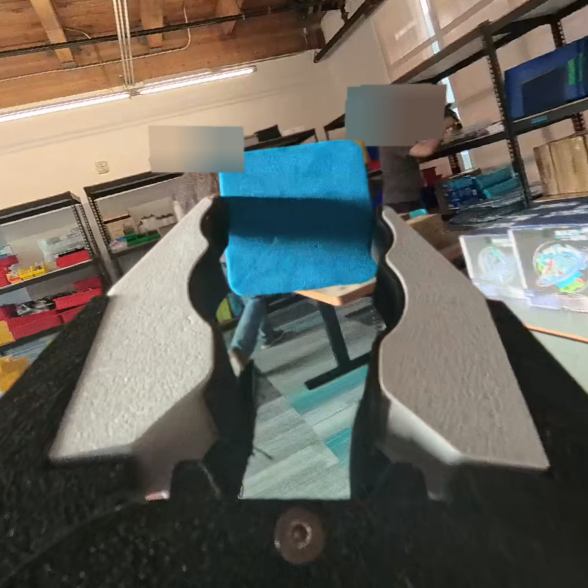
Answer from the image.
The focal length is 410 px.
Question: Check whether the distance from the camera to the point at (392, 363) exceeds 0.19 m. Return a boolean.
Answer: False

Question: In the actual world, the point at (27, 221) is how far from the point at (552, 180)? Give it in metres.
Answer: 4.80 m

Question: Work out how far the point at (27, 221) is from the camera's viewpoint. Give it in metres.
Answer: 4.28 m

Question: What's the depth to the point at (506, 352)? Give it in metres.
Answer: 0.08 m

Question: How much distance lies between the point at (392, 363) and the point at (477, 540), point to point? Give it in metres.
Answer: 0.03 m

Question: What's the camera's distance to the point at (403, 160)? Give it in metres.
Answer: 3.05 m

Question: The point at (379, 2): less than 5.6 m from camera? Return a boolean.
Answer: True

